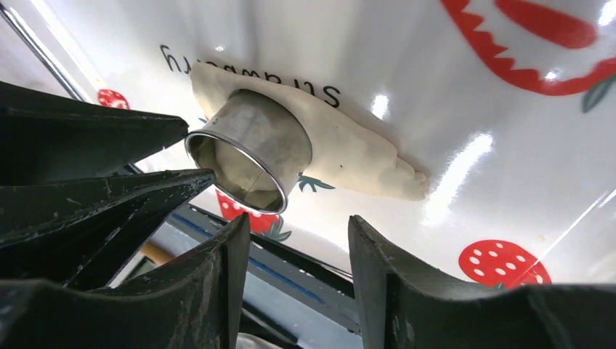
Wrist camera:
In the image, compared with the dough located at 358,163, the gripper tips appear lower.
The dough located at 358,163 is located 3.9 centimetres from the end effector's fingertips.
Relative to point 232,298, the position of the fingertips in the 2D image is higher.
